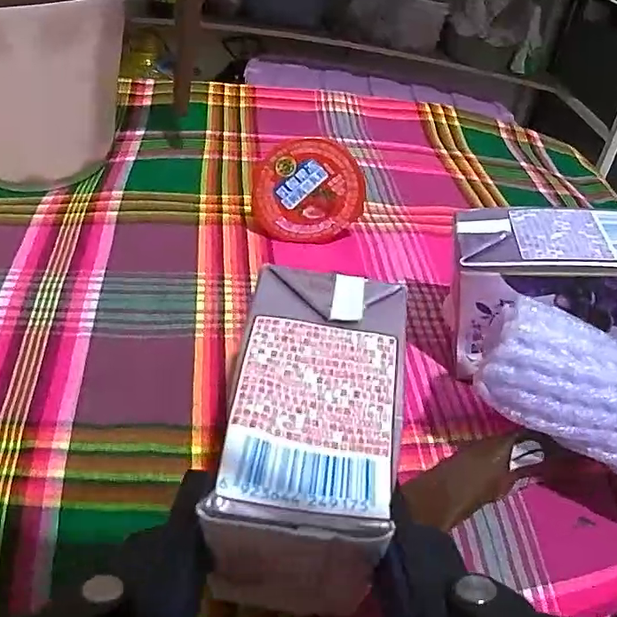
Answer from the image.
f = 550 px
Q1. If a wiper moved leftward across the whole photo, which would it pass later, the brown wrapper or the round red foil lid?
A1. The round red foil lid.

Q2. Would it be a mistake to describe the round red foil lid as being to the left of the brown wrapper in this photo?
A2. No.

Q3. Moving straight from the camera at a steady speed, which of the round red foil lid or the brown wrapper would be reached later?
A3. The round red foil lid.

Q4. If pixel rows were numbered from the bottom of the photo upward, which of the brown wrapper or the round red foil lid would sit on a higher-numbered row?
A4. The round red foil lid.

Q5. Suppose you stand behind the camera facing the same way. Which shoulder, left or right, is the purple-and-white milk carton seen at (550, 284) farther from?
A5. Left.

